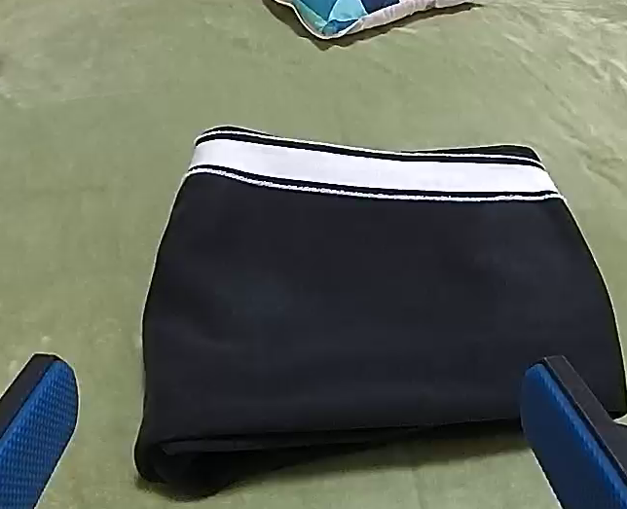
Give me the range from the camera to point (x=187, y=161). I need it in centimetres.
58.7 centimeters
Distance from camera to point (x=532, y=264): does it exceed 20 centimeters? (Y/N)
Y
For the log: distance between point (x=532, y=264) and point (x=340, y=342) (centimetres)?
16.3 centimeters
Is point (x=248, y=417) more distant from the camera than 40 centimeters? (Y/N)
N
